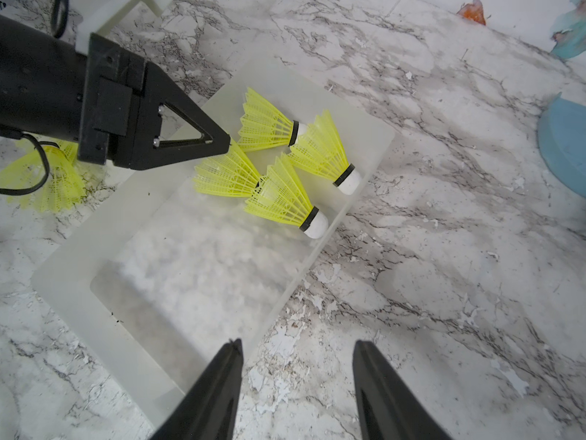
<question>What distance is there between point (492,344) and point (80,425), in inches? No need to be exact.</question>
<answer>roughly 14in</answer>
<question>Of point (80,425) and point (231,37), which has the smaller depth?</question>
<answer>point (80,425)</answer>
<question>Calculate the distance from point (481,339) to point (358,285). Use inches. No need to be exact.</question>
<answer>roughly 5in</answer>
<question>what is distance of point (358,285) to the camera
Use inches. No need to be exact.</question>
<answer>roughly 9in</answer>
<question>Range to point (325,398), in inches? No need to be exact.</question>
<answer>roughly 8in</answer>
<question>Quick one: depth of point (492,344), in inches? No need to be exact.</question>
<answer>roughly 9in</answer>
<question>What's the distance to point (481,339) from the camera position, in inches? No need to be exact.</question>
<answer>roughly 9in</answer>
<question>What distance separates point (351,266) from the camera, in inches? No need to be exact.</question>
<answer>roughly 10in</answer>
